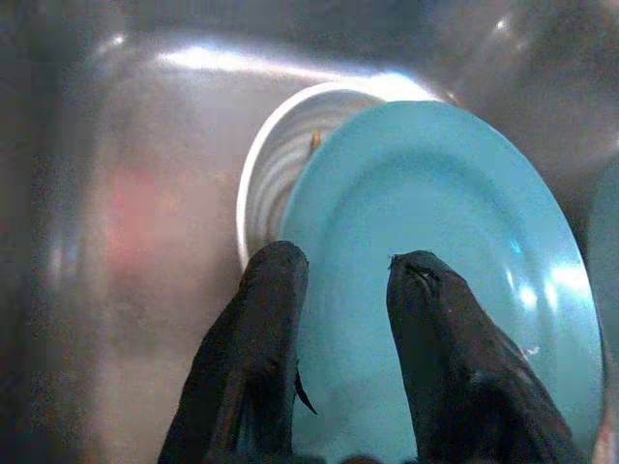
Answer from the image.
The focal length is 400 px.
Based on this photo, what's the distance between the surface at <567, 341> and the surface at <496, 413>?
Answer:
About 0.21 m.
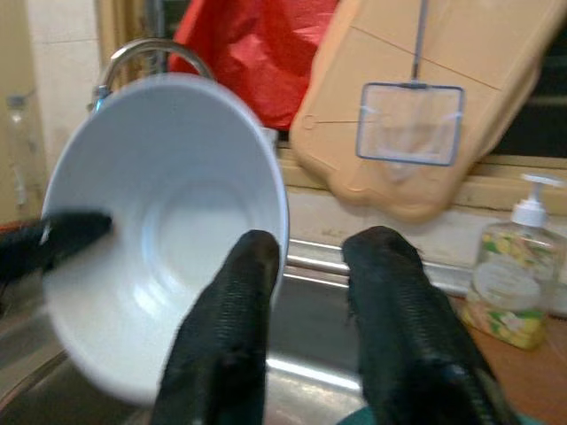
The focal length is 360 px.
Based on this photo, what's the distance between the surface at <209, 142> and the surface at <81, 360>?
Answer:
About 0.14 m.
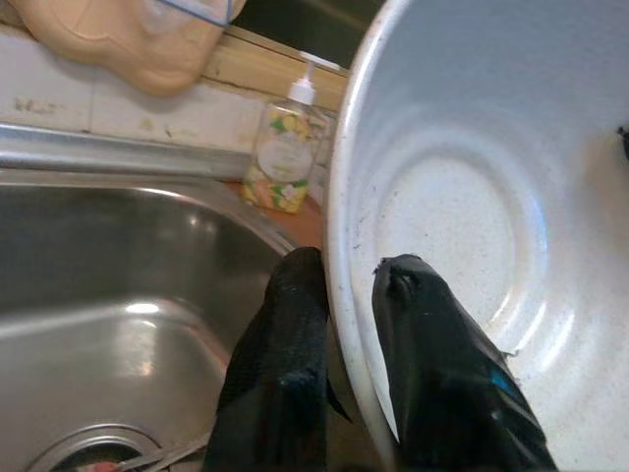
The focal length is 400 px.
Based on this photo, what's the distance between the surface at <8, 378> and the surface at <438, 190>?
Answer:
About 0.40 m.
